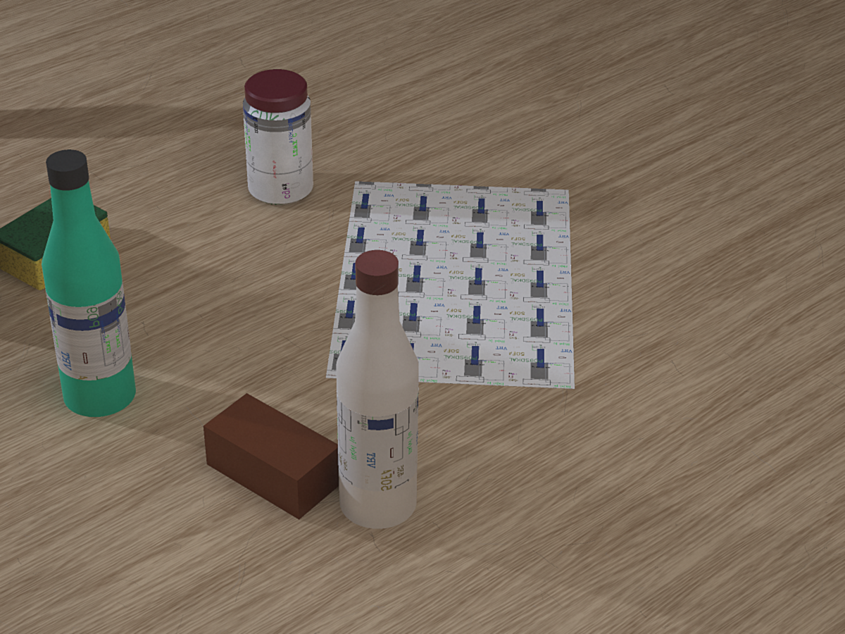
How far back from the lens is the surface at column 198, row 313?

1.47 m

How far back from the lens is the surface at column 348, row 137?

1.70 m

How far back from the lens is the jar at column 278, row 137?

1.55 m

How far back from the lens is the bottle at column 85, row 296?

1.29 m

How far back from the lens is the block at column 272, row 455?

1.27 m

